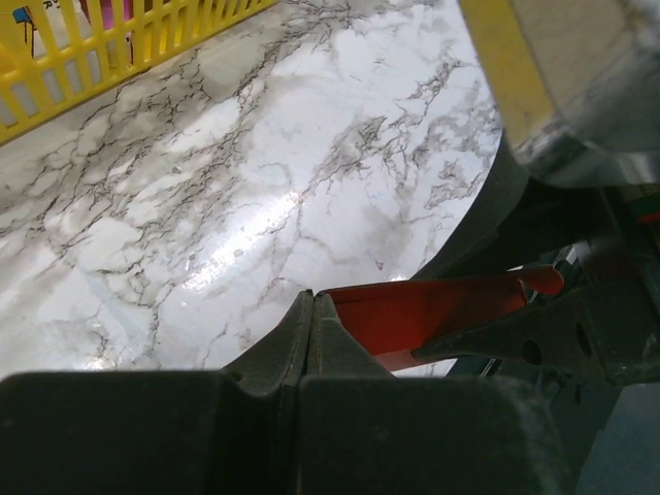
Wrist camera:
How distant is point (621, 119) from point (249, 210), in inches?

11.7 in

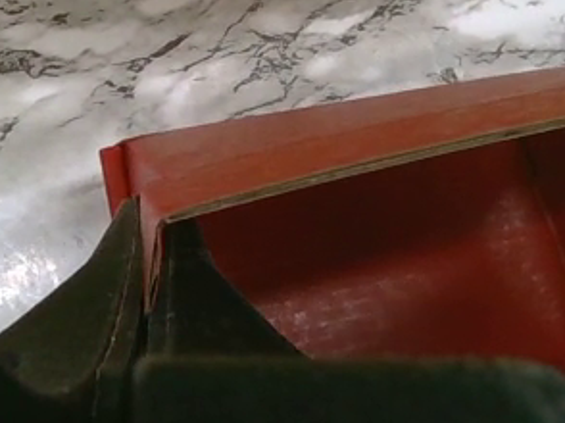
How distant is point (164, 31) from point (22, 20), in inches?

1.6 in

